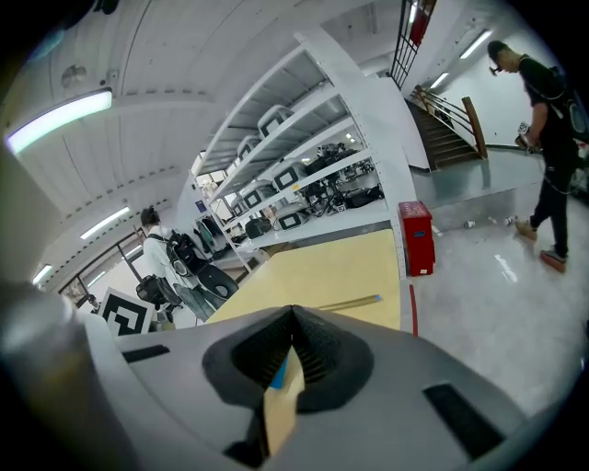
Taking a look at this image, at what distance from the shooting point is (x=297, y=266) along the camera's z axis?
0.538 metres

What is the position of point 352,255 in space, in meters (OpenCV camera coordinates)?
(0.183, 0.052, 0.422)

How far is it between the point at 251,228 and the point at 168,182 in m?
2.935

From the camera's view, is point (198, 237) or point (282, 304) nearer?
point (282, 304)

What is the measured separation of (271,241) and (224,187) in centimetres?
82.6

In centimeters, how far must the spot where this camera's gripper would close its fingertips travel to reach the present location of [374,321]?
19.5

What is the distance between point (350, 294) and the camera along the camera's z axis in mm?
285

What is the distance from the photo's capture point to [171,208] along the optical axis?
12.054ft

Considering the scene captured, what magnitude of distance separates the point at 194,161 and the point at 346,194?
312.6 cm

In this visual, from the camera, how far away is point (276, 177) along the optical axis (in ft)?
4.098

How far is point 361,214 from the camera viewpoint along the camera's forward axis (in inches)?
39.08

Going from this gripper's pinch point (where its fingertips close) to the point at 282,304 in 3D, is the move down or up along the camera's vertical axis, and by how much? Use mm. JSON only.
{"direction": "down", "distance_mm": 129}

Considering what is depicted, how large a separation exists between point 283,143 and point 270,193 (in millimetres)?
523

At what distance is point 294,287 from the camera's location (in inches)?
16.38

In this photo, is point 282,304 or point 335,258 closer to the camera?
point 282,304

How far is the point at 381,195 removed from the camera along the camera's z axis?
1.071m

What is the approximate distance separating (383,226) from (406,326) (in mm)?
1158

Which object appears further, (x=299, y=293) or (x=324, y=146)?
(x=324, y=146)

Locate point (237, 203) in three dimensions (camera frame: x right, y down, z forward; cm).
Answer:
(-76.1, -47.6, 176.8)

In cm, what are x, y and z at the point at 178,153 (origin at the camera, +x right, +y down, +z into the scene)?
(-228.1, -168.7, 199.2)

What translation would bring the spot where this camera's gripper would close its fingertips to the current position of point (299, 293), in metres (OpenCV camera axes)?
(0.021, 0.102, 0.269)

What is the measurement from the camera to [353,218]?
3.291 ft

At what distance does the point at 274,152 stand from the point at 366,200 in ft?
3.319

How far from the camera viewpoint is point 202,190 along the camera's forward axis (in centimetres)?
167.6

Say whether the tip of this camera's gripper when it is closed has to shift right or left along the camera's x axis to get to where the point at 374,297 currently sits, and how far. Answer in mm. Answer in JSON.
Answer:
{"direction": "right", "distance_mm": 165}

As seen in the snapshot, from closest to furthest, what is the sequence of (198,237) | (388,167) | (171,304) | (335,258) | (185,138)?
1. (335,258)
2. (388,167)
3. (185,138)
4. (171,304)
5. (198,237)

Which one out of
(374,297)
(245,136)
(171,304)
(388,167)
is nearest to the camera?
(374,297)
